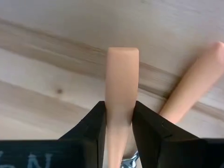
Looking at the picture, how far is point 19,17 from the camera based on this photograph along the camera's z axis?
0.110 metres

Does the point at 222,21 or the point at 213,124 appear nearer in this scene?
the point at 222,21

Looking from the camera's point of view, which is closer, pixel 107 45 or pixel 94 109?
pixel 94 109

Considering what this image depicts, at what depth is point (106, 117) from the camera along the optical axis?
0.094m

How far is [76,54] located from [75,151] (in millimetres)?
98

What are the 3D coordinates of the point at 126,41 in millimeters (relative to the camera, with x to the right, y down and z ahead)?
(11, -32, 114)

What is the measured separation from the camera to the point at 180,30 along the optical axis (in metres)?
0.108

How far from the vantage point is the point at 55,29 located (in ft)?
0.369

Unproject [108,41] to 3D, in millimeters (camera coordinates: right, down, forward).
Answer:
(-3, -32, 115)

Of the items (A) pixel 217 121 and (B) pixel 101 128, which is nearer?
(B) pixel 101 128

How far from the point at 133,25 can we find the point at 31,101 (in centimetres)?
11.8

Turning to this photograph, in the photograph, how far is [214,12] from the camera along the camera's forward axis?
10.1 centimetres

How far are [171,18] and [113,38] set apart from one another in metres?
0.042

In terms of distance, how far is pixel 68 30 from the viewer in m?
0.113

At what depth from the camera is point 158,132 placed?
6.6 centimetres

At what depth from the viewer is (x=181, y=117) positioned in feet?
0.470

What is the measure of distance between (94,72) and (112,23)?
0.136 feet
